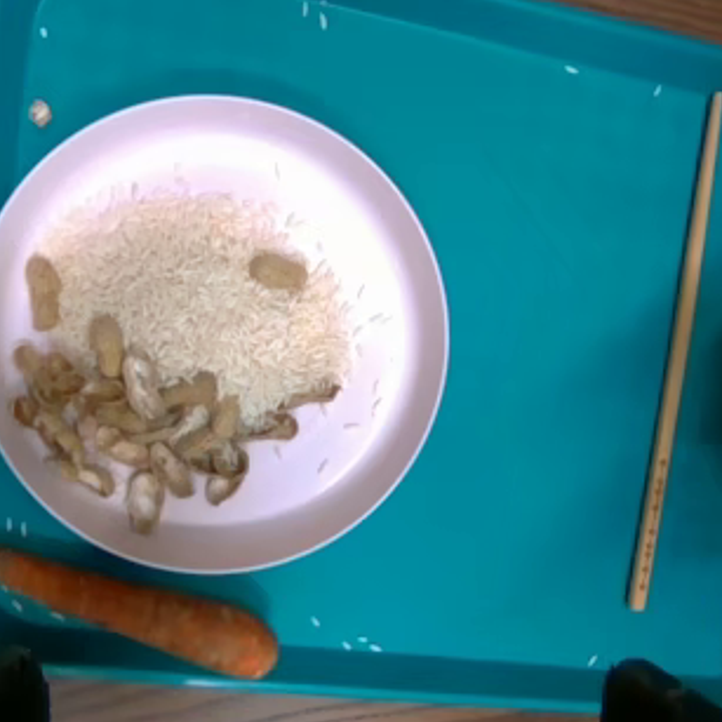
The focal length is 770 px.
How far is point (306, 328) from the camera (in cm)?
31.4
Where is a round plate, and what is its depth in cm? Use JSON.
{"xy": [208, 144], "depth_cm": 30.0}
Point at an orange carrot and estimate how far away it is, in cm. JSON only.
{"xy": [208, 631], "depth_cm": 30.3}
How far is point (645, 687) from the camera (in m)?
0.084
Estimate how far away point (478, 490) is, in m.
0.346
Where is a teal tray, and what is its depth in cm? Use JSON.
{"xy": [520, 102], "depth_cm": 33.0}
